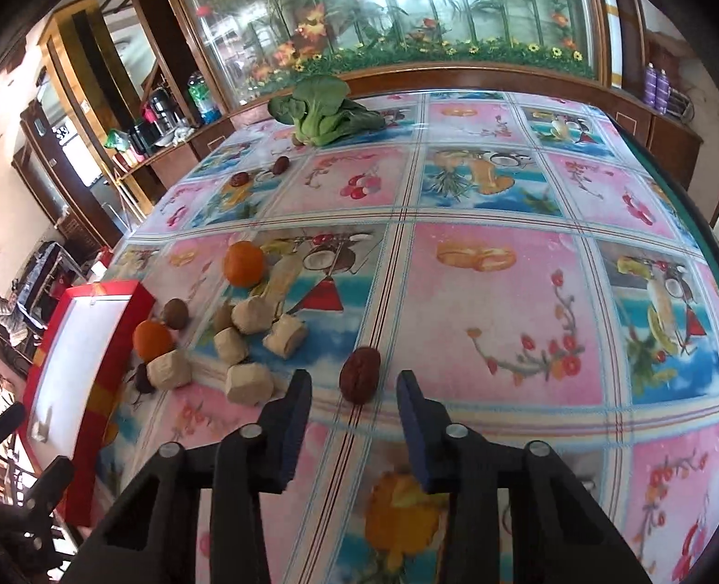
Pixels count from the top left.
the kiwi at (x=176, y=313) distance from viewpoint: 192 mm
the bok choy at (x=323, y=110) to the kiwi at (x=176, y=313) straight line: 299 mm
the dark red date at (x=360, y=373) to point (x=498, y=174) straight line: 224 mm
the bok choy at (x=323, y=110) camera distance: 313 mm
